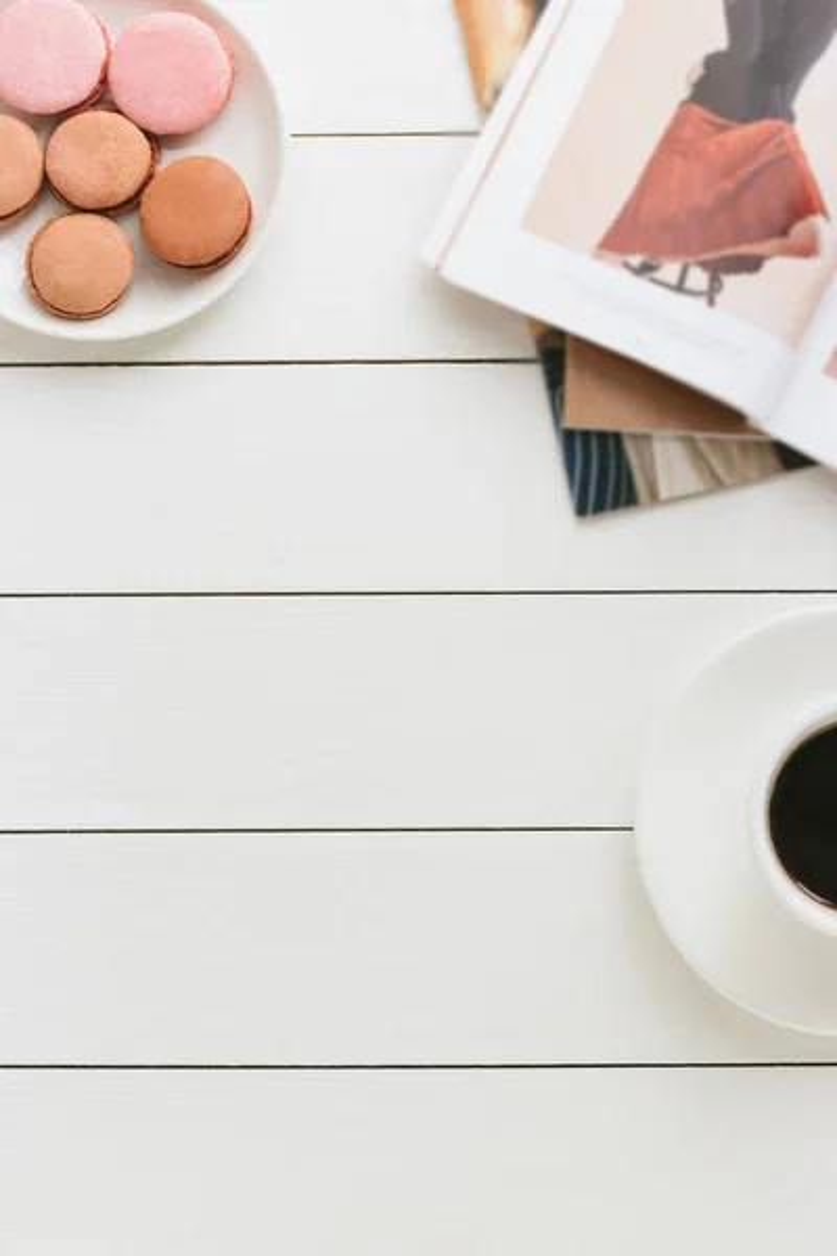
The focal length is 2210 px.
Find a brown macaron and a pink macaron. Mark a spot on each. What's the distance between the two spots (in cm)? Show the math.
Brown macaron: at (197, 214), depth: about 80.5 cm
Pink macaron: at (172, 74), depth: about 80.4 cm
Offset in the image plane: about 5.2 cm
Depth offset = 80.5 - 80.4 = 0.1 cm
Distance = sqrt(offset in the image plane^2 + depth offset^2) = sqrt(5.2^2 + 0.1^2) = 5.2 cm
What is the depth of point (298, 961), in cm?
83.9
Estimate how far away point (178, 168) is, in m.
0.809
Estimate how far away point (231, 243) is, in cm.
80.7
